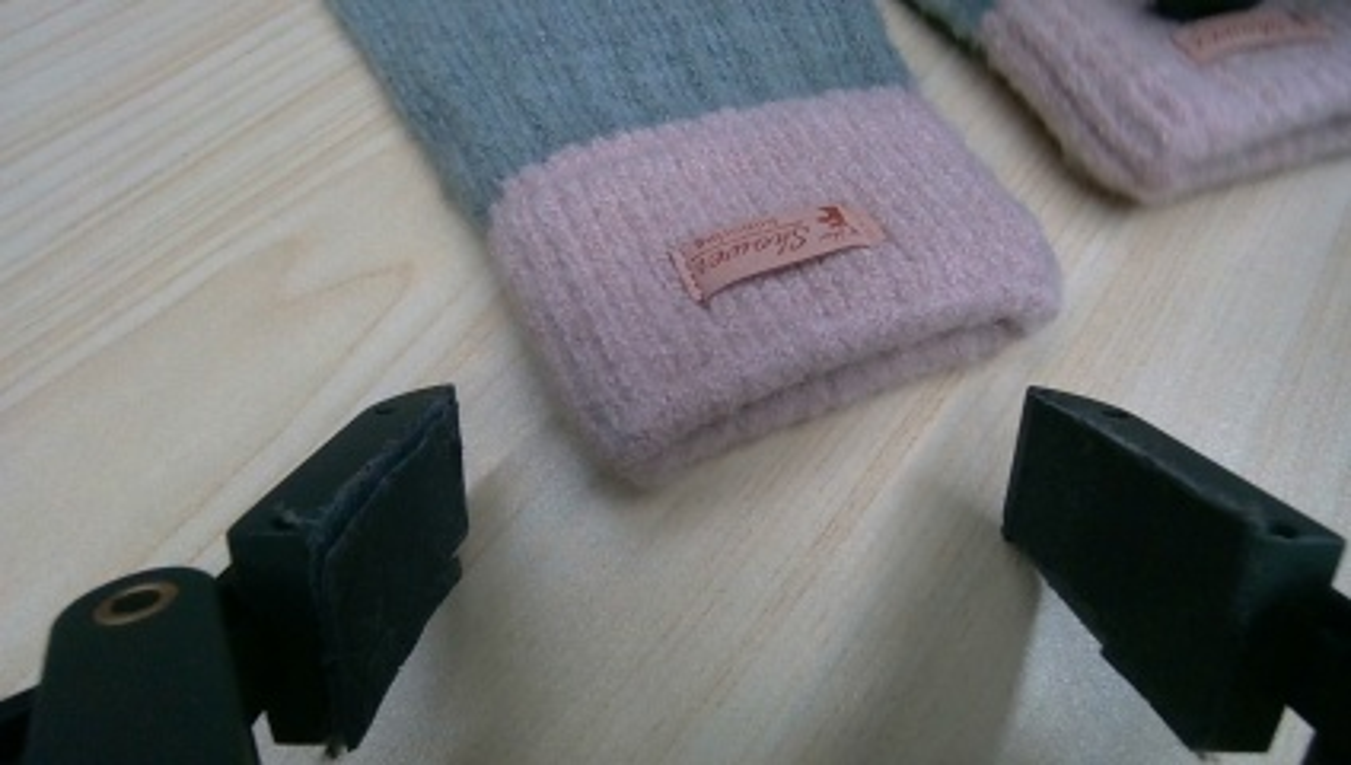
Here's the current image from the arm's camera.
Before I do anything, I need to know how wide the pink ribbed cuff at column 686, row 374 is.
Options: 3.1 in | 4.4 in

3.1 in

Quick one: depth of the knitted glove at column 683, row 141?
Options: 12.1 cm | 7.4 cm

12.1 cm

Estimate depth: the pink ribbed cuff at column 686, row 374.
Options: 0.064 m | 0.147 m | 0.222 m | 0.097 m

0.097 m

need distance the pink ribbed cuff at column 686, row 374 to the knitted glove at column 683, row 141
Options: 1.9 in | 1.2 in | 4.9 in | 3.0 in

1.9 in

